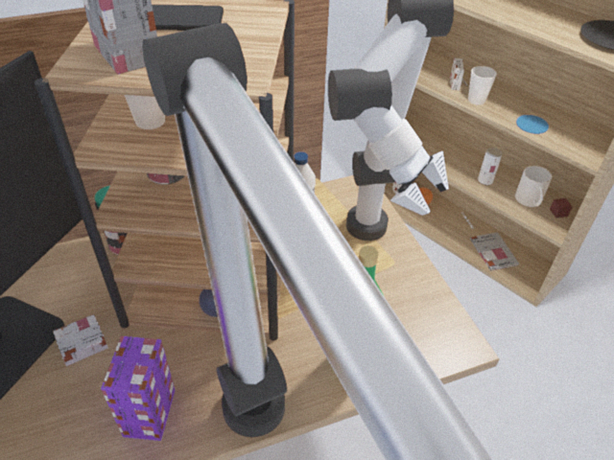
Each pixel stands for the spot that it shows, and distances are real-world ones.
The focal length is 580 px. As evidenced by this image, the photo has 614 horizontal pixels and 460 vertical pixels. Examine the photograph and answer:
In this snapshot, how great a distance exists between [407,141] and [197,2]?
41.6cm

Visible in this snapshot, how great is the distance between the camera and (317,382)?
1.07 m

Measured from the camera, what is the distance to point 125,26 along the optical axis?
0.75 metres

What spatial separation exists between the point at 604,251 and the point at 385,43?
1853 millimetres

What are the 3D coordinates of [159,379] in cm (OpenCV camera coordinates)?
(-24.1, 24.4, 94.9)

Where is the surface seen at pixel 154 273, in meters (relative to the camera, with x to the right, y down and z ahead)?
(-0.277, 0.080, 1.059)

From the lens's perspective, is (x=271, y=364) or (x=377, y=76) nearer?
(x=377, y=76)

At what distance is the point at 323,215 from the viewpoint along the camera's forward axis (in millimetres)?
502

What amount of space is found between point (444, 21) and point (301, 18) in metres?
0.73

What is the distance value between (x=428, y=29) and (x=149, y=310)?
2.432ft

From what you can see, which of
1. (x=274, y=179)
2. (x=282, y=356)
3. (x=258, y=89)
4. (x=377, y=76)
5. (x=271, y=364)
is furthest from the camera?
(x=282, y=356)

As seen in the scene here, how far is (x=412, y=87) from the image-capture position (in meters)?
0.99

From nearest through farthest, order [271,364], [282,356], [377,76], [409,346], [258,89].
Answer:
1. [409,346]
2. [258,89]
3. [377,76]
4. [271,364]
5. [282,356]

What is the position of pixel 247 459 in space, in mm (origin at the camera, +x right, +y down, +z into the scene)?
(-172, 670, 1693)

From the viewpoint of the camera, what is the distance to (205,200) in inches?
28.27

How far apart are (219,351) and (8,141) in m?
0.53

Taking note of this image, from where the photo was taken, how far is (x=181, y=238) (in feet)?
3.69

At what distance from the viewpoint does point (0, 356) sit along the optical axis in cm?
108.6

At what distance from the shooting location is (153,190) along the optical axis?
1020 mm

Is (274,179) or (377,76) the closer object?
(274,179)

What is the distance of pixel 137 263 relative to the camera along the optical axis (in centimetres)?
107.6

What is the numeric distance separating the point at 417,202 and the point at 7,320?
32.84 inches
